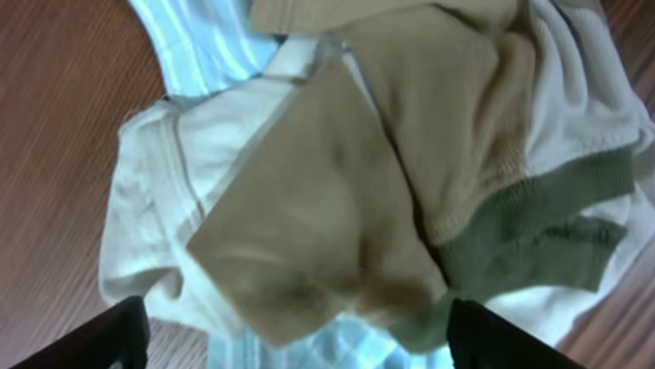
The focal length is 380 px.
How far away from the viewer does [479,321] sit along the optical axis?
8.2 cm

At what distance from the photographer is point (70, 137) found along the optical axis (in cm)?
16.3

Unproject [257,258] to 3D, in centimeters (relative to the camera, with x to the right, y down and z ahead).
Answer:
(-2.2, 2.3, 11.6)

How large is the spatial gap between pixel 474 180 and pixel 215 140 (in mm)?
82

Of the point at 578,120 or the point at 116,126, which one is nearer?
the point at 578,120

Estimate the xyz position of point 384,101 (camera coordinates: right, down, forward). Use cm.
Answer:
(1.7, -2.5, 11.2)

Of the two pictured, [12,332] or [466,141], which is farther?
[12,332]

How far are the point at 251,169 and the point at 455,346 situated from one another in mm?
74

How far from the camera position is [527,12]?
11.0 cm

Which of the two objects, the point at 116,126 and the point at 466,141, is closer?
the point at 466,141

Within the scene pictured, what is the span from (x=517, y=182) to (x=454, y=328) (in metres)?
0.04

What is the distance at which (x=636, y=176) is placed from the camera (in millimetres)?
121

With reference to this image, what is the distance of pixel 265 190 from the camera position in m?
0.12

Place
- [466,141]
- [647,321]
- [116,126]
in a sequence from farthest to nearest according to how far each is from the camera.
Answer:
[116,126] > [647,321] > [466,141]

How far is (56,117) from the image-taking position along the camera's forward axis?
16.4cm

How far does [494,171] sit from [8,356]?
220mm

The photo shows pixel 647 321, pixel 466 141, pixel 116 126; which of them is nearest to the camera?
pixel 466 141

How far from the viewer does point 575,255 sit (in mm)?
119

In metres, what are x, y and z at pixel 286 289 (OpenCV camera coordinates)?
(-0.013, 0.033, 0.120)

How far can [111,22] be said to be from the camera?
16.1 centimetres

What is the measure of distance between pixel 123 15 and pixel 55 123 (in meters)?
0.06

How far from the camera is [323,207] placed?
115 millimetres

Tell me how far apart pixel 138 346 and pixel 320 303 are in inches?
2.16
